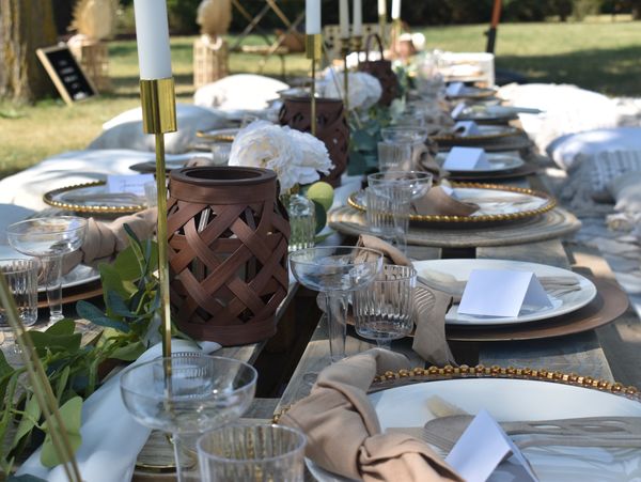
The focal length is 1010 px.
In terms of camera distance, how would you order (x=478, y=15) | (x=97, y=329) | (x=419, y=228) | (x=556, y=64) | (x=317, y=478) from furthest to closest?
(x=478, y=15) > (x=556, y=64) > (x=419, y=228) > (x=97, y=329) > (x=317, y=478)

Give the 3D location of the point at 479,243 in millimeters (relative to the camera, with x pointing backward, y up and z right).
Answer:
(-2107, -4, 332)

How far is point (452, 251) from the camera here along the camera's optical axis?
7.58 feet

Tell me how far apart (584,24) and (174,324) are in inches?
906

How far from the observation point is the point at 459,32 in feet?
65.8

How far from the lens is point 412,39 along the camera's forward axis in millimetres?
7609

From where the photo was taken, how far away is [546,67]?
1536cm

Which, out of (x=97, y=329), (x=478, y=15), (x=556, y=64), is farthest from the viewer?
(x=478, y=15)

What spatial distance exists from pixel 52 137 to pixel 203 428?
7.68m

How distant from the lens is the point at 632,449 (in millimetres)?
1035

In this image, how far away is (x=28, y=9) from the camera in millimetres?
9250

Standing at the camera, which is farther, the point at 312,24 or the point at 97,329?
the point at 312,24

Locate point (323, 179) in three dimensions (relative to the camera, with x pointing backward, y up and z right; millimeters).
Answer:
(-2635, 162, 7)

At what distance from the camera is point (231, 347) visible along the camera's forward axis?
1.45 meters

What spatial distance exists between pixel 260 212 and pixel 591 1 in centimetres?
2375

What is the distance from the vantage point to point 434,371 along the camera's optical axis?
1.24m

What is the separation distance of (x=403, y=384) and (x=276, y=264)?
1.12 feet

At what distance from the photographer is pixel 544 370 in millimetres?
1275

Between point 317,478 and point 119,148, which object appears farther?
point 119,148

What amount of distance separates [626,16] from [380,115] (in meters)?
22.6

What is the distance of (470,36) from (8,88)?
11.3m

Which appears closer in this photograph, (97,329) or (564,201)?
(97,329)

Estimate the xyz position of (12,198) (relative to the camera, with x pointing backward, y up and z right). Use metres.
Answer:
(-3.39, 0.14, -1.04)
